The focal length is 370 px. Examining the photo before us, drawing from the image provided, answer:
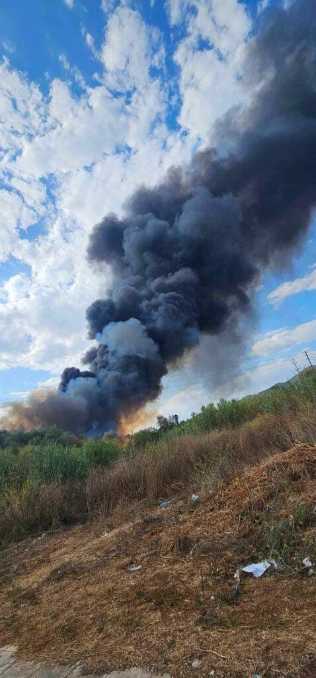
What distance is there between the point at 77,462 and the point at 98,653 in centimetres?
815

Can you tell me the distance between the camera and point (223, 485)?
17.2 ft

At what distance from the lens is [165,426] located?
20.8m

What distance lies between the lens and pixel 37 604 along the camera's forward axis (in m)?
3.60

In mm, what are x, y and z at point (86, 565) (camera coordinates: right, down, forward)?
(-843, 2677, 4340)

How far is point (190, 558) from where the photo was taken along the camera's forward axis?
141 inches

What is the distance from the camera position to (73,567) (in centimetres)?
439

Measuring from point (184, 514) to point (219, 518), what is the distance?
0.95m

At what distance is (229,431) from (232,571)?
7.03 metres

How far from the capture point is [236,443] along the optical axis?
8.15m

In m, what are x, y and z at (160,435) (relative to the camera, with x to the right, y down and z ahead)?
(0.10, 4.34, 16.41)

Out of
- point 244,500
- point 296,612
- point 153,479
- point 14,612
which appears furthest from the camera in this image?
point 153,479

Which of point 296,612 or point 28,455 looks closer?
point 296,612

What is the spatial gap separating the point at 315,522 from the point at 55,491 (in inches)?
232

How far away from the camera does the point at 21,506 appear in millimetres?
7336

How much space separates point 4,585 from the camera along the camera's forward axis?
453 centimetres

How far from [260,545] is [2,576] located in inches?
143

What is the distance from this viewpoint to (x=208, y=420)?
1316 centimetres

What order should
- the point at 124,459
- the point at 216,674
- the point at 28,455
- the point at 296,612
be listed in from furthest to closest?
the point at 28,455 > the point at 124,459 > the point at 296,612 > the point at 216,674

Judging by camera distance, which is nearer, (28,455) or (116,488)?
(116,488)

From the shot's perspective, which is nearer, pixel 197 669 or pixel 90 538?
pixel 197 669

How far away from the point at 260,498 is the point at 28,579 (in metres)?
3.02

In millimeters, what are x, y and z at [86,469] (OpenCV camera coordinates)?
(-1982, 3624, 10211)
